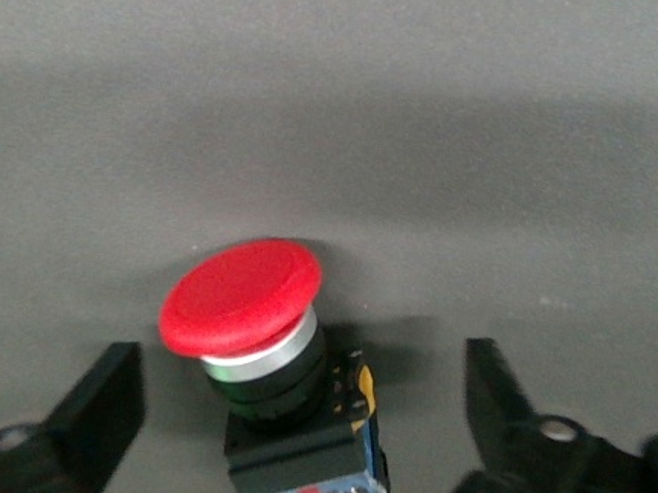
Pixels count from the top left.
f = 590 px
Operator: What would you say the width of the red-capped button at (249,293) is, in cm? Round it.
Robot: It's about 4 centimeters across.
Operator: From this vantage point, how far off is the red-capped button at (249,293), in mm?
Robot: The depth is 135 millimeters.
